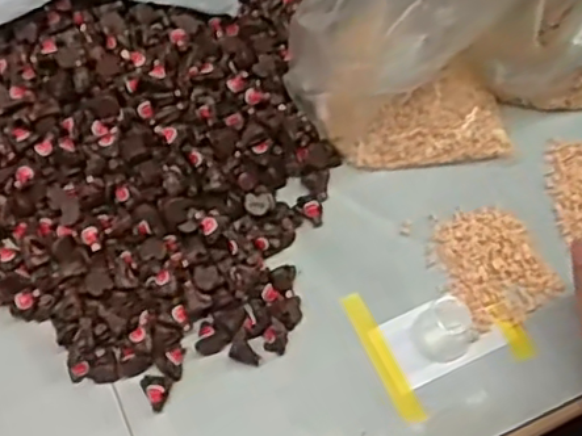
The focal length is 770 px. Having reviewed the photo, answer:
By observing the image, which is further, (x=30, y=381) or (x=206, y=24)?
(x=206, y=24)

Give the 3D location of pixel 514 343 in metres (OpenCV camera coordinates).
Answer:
(0.152, 0.086, 0.526)

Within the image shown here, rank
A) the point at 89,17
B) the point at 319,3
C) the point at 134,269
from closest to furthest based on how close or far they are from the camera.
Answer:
the point at 319,3 → the point at 134,269 → the point at 89,17

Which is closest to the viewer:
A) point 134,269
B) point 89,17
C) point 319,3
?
point 319,3

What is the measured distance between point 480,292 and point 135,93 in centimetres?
28.5

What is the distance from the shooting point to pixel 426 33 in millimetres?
513

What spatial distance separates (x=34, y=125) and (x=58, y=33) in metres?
0.07

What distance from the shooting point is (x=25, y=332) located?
53.3 cm

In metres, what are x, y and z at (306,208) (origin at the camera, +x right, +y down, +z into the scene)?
(0.012, -0.007, 0.563)

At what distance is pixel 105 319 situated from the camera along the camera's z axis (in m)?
0.52

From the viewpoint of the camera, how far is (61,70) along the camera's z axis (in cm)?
57.6

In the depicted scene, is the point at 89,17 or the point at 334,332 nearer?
the point at 334,332

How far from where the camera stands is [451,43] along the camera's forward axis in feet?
1.79

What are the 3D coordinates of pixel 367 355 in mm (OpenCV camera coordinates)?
(52, 94, 524)

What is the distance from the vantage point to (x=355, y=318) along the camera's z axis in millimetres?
536

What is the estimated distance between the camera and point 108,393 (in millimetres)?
513

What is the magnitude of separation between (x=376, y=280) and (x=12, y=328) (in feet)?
0.85

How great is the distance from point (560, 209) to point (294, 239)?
7.71 inches

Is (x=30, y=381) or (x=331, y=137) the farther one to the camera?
(x=331, y=137)

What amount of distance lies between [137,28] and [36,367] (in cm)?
27.0

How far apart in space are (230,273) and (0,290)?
161 mm

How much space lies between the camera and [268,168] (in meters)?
0.57

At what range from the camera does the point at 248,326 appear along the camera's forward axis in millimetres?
525
